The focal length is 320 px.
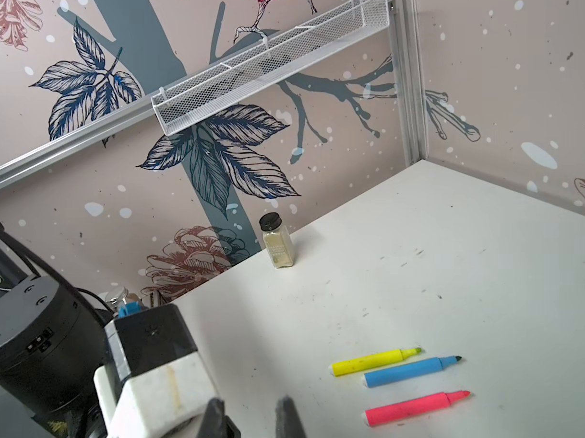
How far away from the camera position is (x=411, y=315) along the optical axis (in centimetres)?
50.2

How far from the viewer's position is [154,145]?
62.7cm

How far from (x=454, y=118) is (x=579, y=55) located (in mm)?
234

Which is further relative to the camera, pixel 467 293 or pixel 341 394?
pixel 467 293

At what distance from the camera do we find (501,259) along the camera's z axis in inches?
21.25

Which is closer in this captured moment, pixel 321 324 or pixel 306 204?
pixel 321 324

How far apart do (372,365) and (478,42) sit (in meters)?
0.563

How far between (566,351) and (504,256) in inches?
6.14

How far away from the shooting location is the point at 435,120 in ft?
2.619

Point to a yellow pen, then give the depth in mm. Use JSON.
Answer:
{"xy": [375, 360], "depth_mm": 448}

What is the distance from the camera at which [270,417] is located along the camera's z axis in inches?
17.05

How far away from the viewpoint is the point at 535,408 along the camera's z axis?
375 millimetres

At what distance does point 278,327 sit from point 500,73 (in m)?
0.571

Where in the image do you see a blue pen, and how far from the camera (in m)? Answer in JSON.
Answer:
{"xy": [410, 370], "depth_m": 0.427}

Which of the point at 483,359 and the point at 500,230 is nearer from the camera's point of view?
the point at 483,359

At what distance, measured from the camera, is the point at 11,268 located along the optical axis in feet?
0.875

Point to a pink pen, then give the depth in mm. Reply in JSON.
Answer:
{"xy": [414, 408], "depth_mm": 393}

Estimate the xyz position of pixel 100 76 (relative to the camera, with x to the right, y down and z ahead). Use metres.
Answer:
(-0.349, -0.240, 0.550)

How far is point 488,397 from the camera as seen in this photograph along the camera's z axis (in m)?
0.393

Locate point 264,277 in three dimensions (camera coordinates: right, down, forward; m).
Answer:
(-0.062, 0.115, 0.664)
